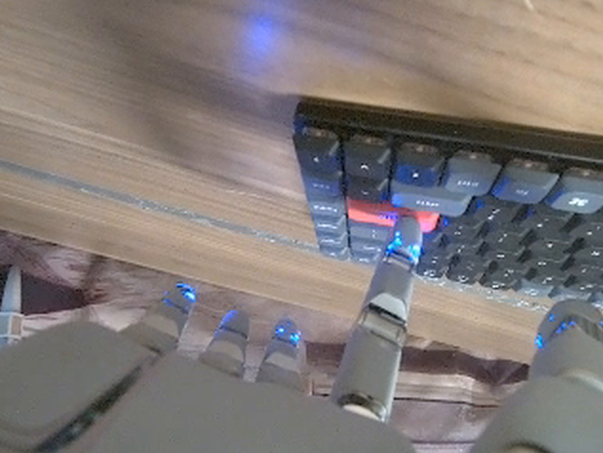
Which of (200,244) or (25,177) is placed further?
(200,244)

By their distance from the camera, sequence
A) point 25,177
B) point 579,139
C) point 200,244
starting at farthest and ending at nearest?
point 200,244
point 25,177
point 579,139

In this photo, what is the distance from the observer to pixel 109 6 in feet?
0.490

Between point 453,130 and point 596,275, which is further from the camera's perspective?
point 596,275

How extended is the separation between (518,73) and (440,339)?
1.577 ft

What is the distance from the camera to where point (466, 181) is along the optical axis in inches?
5.93

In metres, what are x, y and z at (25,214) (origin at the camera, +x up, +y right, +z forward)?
(0.009, -0.274, 0.444)

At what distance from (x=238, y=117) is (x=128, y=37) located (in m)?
0.047

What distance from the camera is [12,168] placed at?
326 millimetres

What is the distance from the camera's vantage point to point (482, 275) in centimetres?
22.2

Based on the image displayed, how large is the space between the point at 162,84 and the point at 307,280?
267 mm

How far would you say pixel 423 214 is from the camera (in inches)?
7.08

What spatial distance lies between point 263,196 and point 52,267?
16.33 inches

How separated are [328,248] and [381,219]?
0.180ft

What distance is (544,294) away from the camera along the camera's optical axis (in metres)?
0.222

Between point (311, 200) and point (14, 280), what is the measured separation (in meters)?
0.494

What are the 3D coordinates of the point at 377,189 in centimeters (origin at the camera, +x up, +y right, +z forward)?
(1.3, 3.1, 16.9)

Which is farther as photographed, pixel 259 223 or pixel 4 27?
pixel 259 223

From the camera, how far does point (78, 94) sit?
205 millimetres

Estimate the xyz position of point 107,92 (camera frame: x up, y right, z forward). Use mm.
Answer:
(52, -83, 197)

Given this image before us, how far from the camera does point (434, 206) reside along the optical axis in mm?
170

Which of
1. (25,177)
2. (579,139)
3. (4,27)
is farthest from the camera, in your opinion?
(25,177)

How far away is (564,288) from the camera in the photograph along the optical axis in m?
0.210
